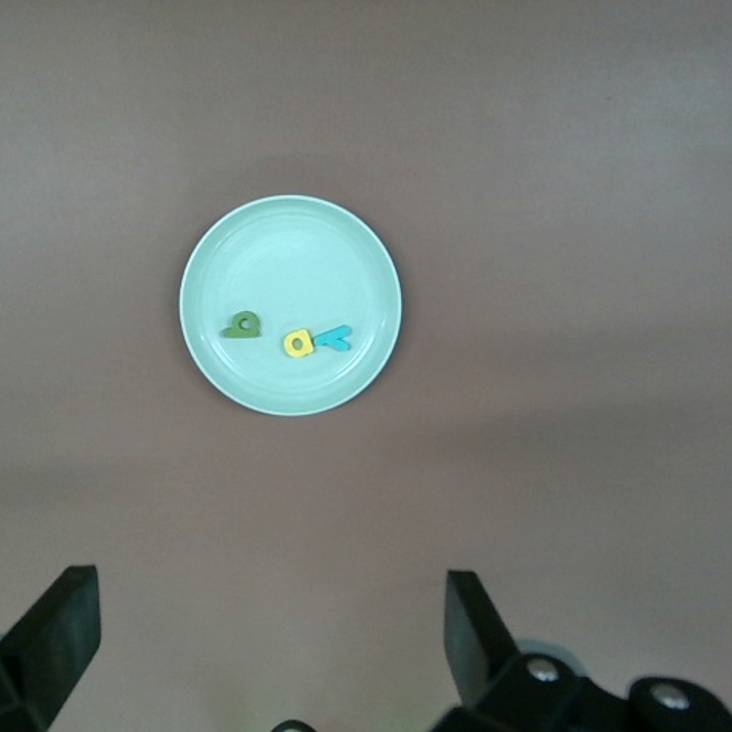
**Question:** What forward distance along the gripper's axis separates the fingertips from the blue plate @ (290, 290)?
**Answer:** approx. 39.5 centimetres

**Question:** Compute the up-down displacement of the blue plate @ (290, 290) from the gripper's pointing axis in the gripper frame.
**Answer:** up 8.7 centimetres

